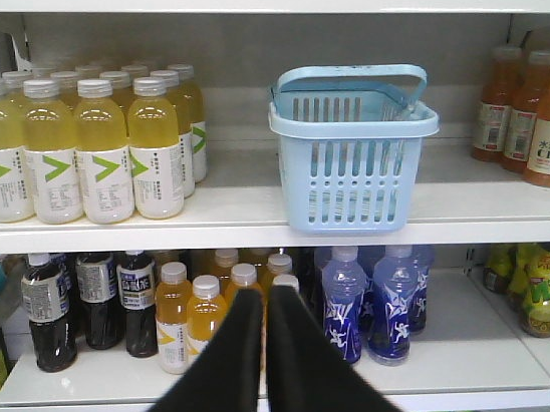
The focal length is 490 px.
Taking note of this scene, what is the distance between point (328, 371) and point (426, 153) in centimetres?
91.3

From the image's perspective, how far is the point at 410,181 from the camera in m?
0.608

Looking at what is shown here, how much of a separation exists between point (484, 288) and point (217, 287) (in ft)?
2.046

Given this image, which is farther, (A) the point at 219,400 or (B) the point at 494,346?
(B) the point at 494,346

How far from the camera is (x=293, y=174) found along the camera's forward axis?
1.959 ft

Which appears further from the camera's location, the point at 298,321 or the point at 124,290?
the point at 124,290

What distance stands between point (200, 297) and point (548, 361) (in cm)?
60.1

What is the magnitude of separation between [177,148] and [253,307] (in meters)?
0.561

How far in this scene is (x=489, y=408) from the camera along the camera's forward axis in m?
0.803

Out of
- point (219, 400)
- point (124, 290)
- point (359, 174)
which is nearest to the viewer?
point (219, 400)

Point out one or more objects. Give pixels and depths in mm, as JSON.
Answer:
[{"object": "basket", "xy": [349, 182], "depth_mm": 595}]

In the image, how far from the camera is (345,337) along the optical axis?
2.673 feet

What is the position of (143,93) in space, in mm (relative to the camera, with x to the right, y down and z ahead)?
(-164, -140, 611)

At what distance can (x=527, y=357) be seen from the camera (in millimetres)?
871

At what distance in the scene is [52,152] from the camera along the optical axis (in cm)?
60.7

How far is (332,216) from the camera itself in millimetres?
615

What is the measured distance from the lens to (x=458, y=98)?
966 mm

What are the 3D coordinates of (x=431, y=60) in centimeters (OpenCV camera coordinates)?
(29.3, -27.4, 93.7)
